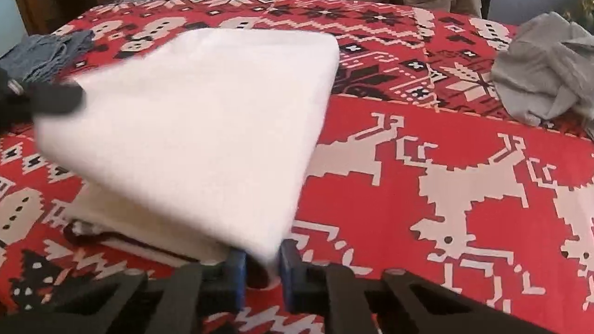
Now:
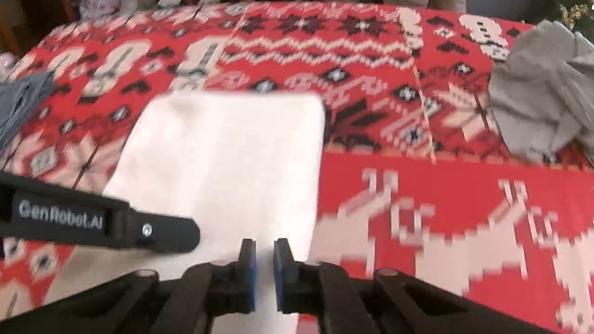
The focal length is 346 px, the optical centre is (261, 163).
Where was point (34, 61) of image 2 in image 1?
[73, 28]
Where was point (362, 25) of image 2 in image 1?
[380, 17]
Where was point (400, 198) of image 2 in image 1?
[405, 135]
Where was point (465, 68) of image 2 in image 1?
[470, 54]
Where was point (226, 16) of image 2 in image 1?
[257, 3]
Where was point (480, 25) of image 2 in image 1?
[489, 27]
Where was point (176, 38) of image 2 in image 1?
[210, 16]
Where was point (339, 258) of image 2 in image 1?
[347, 174]
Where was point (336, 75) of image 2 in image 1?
[353, 48]
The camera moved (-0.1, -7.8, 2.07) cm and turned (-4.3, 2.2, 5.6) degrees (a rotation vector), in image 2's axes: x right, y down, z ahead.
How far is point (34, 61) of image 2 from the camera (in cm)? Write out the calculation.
Match in image 1: (73, 28)
Lens distortion: too large to triangulate
Depth: about 50.2 cm
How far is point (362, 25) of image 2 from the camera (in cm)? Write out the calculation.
Match in image 1: (380, 17)
Lens distortion: too large to triangulate
Depth: about 41.4 cm
